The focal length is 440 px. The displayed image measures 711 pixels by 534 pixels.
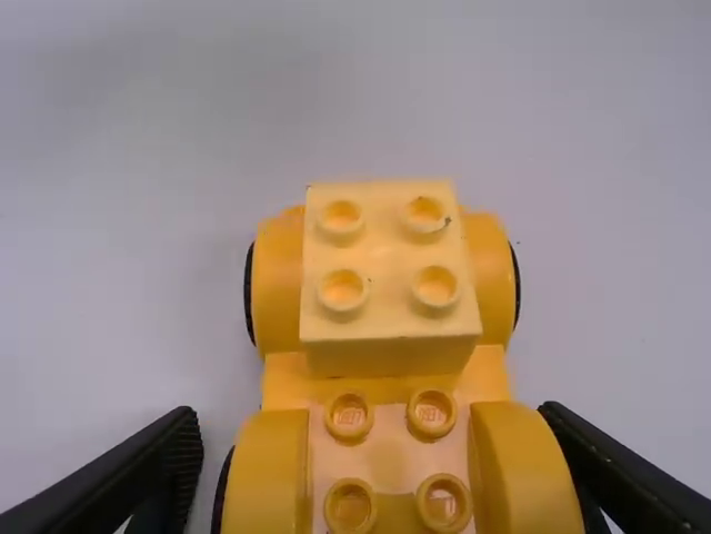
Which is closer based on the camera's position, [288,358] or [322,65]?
[288,358]

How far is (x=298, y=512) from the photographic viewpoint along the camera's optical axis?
68 mm

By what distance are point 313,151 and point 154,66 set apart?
8.8 centimetres

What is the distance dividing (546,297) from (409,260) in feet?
0.20

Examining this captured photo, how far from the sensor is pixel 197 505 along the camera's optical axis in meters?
0.09

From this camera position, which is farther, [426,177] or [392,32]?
[392,32]

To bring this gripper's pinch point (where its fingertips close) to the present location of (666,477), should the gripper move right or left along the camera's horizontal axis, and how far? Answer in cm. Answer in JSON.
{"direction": "right", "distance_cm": 4.3}

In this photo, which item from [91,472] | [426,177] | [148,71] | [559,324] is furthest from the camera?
[148,71]

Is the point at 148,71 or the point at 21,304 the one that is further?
the point at 148,71

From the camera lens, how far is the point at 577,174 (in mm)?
151

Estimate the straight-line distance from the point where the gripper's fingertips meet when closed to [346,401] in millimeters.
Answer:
15

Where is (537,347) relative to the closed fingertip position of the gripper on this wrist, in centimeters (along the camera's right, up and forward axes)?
(4.6, 1.4, 2.1)

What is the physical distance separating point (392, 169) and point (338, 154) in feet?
0.07

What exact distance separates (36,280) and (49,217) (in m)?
0.02

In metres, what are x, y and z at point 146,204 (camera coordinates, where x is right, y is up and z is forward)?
(-0.071, 0.022, 0.140)

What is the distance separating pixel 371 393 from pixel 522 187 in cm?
9.6

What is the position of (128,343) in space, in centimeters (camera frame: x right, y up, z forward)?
(-6.3, -1.9, 11.5)

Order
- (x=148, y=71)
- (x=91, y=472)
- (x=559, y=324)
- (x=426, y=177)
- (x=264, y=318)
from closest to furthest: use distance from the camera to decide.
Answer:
(x=91, y=472)
(x=264, y=318)
(x=559, y=324)
(x=426, y=177)
(x=148, y=71)

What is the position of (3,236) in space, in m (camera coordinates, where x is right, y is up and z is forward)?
(-0.112, 0.011, 0.133)

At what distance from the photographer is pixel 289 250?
0.09 metres

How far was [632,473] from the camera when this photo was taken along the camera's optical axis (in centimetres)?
6.3

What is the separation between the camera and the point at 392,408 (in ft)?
0.28

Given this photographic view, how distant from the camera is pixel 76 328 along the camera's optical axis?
11.6 cm

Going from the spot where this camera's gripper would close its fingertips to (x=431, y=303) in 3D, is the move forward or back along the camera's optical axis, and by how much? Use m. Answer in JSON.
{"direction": "back", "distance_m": 0.020}

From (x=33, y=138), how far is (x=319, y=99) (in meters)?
0.10

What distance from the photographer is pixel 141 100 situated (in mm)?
169

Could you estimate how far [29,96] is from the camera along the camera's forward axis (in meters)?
0.17
